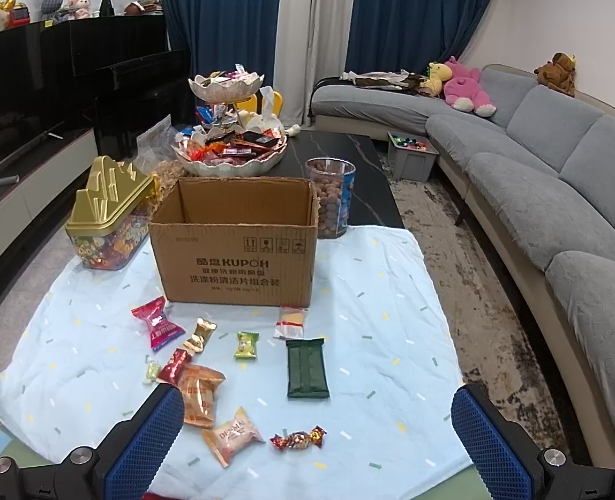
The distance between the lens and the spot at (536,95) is 1.6 m.
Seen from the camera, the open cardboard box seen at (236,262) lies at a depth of 0.4 m.
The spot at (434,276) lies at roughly 1.2 m from the camera.
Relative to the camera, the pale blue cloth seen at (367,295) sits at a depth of 0.5 m.
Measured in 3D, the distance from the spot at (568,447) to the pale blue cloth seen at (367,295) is 0.8 m.
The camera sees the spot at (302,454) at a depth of 0.3 m.
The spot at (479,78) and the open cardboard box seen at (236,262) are 2.8 m apart.
